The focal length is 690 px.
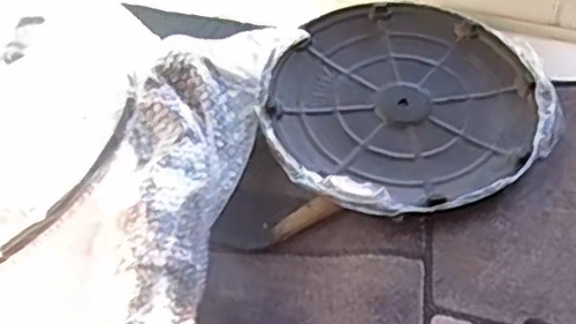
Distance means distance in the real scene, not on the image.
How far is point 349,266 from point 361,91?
0.264 meters

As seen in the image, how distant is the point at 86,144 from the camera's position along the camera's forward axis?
78.5cm

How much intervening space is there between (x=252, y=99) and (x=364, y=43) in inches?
7.38

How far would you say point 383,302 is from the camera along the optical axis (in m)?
0.717

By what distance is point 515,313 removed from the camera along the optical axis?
696 mm

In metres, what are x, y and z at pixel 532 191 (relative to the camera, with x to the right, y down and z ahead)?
(0.295, 0.036, 0.799)

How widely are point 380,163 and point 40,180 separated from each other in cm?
37.5

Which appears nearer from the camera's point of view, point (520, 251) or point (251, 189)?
point (520, 251)

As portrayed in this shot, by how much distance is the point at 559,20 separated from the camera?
966mm

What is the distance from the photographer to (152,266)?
2.080ft

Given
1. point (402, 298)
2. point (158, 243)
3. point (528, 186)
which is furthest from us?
point (528, 186)

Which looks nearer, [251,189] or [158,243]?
[158,243]

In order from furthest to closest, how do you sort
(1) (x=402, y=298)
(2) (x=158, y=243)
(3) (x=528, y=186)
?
(3) (x=528, y=186) → (1) (x=402, y=298) → (2) (x=158, y=243)

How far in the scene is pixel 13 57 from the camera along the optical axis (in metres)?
0.858

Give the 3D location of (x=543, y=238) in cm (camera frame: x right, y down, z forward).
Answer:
(29.2, 8.8, 75.7)

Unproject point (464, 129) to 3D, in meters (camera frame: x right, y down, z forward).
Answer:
(0.227, -0.042, 0.864)

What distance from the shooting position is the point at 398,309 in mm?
714

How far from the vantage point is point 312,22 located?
3.163 feet

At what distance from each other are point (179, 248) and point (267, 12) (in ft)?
1.890

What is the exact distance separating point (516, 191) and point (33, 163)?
0.539 metres

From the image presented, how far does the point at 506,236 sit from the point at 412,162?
149 mm

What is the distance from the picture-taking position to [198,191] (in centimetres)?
72.9

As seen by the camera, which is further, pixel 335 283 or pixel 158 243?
pixel 335 283
